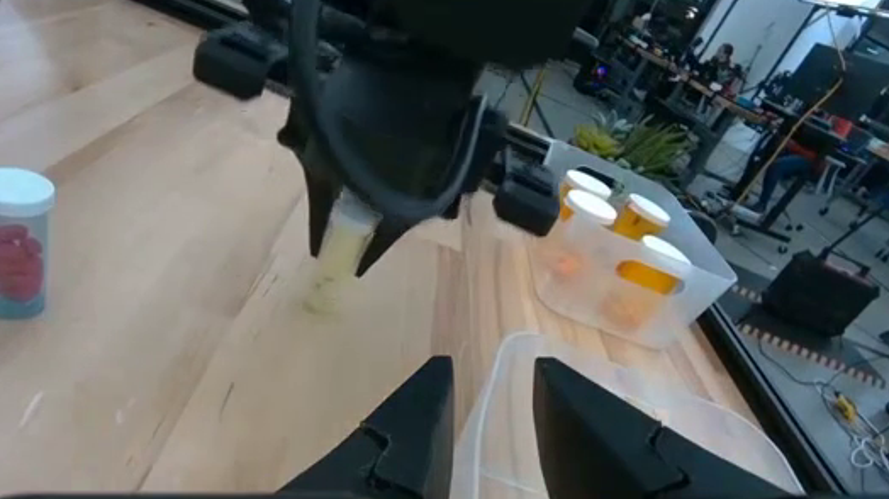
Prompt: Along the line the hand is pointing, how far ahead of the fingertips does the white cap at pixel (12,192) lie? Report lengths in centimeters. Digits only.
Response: 11.5

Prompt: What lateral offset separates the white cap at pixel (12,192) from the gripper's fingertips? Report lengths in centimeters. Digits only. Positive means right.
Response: -18.0

